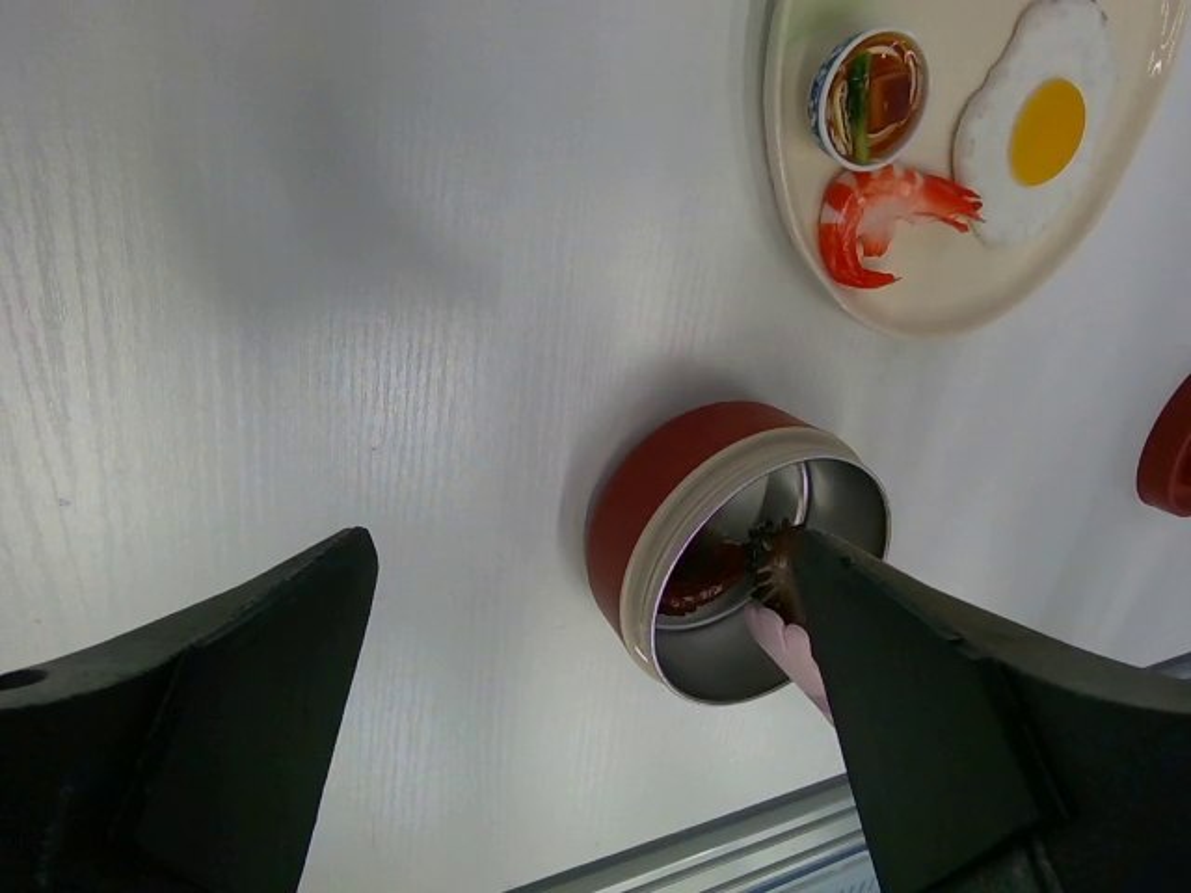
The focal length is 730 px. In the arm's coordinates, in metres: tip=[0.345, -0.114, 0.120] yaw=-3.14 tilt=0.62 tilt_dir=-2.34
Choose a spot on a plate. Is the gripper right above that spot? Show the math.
Plate: at (940, 300)
Where the gripper would land: (443, 385)
Error right in the image ≈ 0.218 m
Error up in the image ≈ 0.011 m
Image right, in the arm's axes = (cos(yaw), sin(yaw)) = (cos(-3.14), sin(-3.14)) = (-1.000, -0.002)
Image up, in the arm's axes = (-sin(yaw), cos(yaw)) = (0.002, -1.000)
Move = error right * image right + error up * image up = 0.218 * (-1.000, -0.002) + 0.011 * (0.002, -1.000) = (-0.218, -0.011) m
Goal = tip + move = (0.345, -0.114) + (-0.218, -0.011) = (0.127, -0.125) m
Length of the move = sqrt((-0.218)^2 + (-0.011)^2) = 0.218 m
Lined up (within 0.02 m)? 0.218 >= 0.02, so no
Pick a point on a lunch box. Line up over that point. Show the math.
Lunch box: at (642, 523)
Where the gripper would land: (443, 385)
Error right in the image ≈ 0.057 m
Error up in the image ≈ -0.048 m
Image right, in the arm's axes = (cos(yaw), sin(yaw)) = (cos(-3.14), sin(-3.14)) = (-1.000, -0.002)
Image up, in the arm's axes = (-sin(yaw), cos(yaw)) = (0.002, -1.000)
Move = error right * image right + error up * image up = 0.057 * (-1.000, -0.002) + (-0.048) * (0.002, -1.000) = (-0.057, 0.048) m
Goal = tip + move = (0.345, -0.114) + (-0.057, 0.048) = (0.288, -0.066) m
Length of the move = sqrt((-0.057)^2 + 0.048^2) = 0.075 m
Already lined up (within 0.02 m)? 0.075 >= 0.02, so no
